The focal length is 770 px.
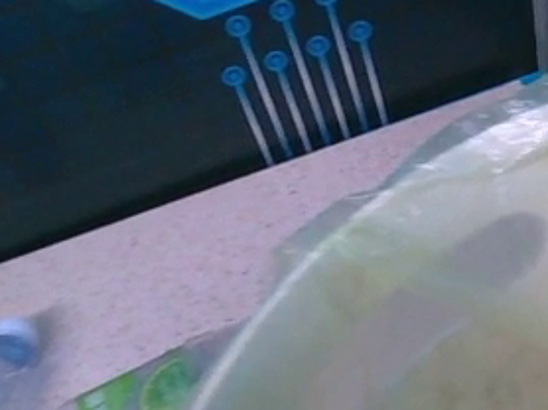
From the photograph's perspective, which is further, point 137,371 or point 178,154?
point 178,154

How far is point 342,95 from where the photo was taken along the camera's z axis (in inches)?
27.10

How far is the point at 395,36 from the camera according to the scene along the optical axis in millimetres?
664

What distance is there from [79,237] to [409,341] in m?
0.561

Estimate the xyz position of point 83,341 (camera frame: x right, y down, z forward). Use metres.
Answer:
(-0.145, 0.107, 0.616)

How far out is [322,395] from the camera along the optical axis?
18.2 centimetres

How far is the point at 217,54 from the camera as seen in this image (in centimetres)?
65.1

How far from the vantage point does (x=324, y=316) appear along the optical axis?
0.175m

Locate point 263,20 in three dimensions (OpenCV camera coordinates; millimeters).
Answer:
(-6, -143, 639)

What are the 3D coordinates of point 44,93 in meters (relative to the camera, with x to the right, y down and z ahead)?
(-0.174, -0.083, 0.647)

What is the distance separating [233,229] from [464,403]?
455 mm

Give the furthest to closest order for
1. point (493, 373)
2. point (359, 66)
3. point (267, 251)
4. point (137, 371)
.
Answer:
point (359, 66), point (267, 251), point (137, 371), point (493, 373)

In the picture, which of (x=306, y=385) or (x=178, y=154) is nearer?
(x=306, y=385)

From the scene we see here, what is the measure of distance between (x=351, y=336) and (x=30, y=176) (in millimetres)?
553

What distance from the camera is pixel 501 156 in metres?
0.178

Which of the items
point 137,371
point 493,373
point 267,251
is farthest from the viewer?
point 267,251

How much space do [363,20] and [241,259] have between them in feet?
0.717

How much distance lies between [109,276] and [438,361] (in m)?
0.498

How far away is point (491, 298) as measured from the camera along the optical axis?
0.196 metres

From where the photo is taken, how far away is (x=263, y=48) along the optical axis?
0.653 metres

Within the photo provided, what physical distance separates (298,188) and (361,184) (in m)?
0.056

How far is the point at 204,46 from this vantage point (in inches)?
25.37

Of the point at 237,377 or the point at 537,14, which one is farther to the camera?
the point at 537,14
